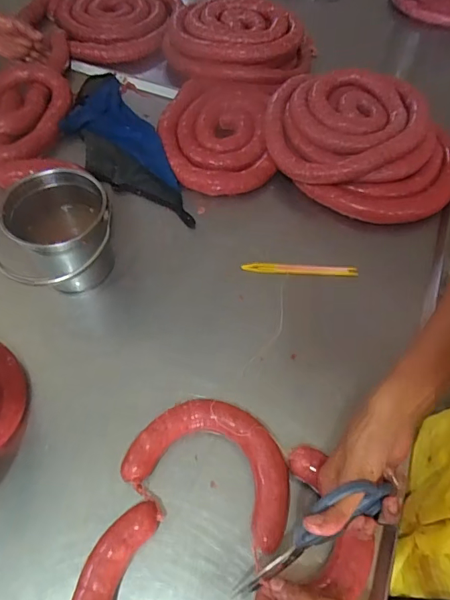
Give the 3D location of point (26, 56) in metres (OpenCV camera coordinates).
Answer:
(-0.408, -0.501, 0.901)

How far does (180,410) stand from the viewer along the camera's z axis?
553mm

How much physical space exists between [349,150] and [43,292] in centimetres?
54.9

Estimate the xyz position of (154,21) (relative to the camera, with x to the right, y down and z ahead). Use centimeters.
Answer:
(-17.2, -67.9, 106.0)

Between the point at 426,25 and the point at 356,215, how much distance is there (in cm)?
77.8

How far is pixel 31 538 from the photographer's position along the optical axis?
0.498m

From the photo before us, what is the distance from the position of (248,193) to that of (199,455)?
44.4 cm

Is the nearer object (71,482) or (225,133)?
(71,482)

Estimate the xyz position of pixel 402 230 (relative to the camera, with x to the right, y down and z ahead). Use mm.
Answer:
(297, -116, 738)

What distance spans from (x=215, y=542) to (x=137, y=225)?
471 millimetres

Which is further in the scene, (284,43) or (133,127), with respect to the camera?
(284,43)

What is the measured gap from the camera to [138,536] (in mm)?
475

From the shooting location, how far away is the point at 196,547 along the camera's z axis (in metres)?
0.500

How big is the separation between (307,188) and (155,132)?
0.301 metres

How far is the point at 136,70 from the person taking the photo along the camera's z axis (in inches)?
38.44

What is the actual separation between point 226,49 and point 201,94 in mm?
120

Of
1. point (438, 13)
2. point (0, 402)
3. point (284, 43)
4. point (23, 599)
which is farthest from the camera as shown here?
point (438, 13)

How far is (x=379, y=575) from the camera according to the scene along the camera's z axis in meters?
0.492

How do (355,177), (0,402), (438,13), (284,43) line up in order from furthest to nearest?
(438,13)
(284,43)
(355,177)
(0,402)

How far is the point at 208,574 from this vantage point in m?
0.490

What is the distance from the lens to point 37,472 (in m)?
0.530

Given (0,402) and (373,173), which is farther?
(373,173)

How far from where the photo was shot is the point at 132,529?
47.8 centimetres
